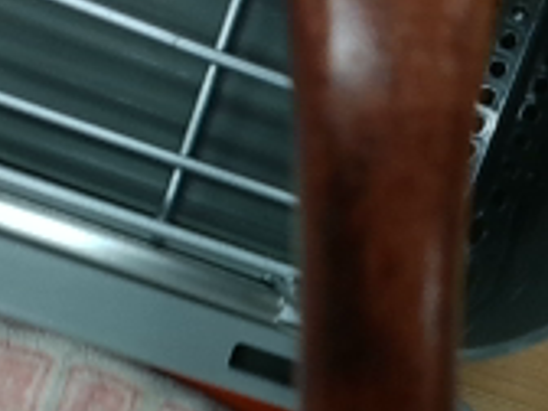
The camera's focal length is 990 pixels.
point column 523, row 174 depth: 26.5 centimeters.
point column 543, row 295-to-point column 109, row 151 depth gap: 9.0 centimeters.
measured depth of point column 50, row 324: 20.8 centimeters.
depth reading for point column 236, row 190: 28.8 centimeters.
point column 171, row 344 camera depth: 21.0 centimeters.
